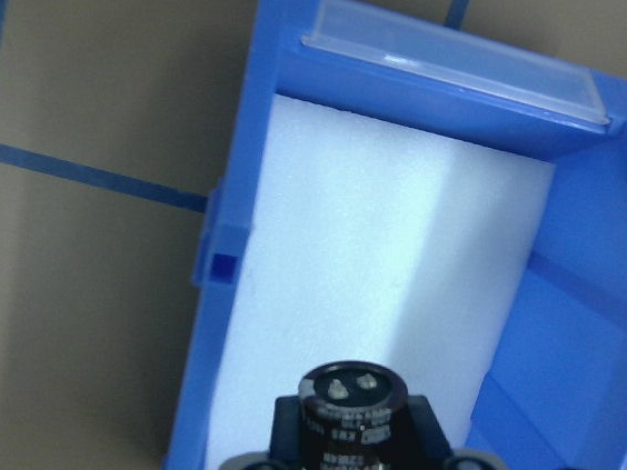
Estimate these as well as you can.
Query: For this image, determine the depth of the blue bin near [234, 255].
Result: Roughly 19.7 centimeters from the viewpoint.
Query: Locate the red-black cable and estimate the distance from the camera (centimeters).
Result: I don't see a red-black cable.
